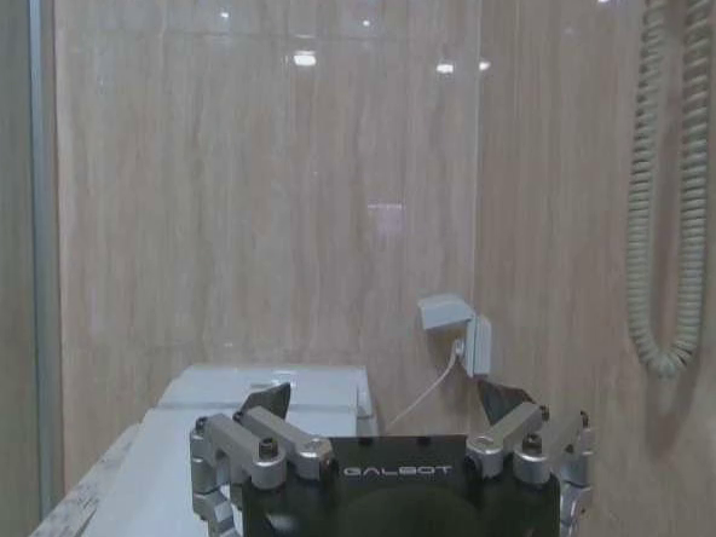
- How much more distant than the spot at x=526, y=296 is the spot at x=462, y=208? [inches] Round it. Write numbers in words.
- Thirteen inches.
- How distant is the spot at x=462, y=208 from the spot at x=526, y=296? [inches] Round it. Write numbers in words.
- Fourteen inches.
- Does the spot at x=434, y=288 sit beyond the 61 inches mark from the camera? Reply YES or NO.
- NO.
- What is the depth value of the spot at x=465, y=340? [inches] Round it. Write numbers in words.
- Thirty-four inches.
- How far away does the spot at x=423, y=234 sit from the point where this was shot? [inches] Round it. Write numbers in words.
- Thirty-nine inches.
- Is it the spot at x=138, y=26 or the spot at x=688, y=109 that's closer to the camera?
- The spot at x=688, y=109.
